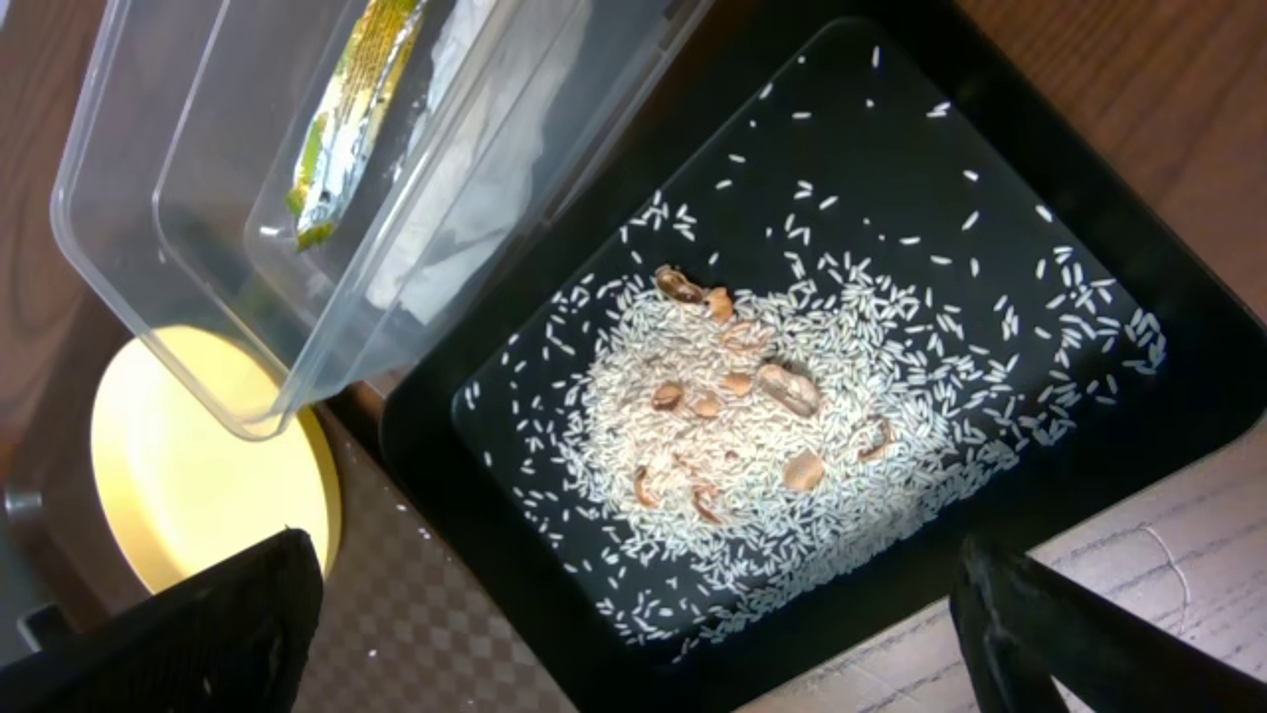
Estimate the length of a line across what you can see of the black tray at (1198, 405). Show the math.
True size ≈ 28.2 cm
Edges: (542, 658), (1079, 144)
Size in pixels = √((1079 - 542)² + (658 - 144)²) = 743 px
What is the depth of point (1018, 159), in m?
0.212
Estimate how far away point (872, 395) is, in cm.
24.3
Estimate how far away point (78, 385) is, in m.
0.411
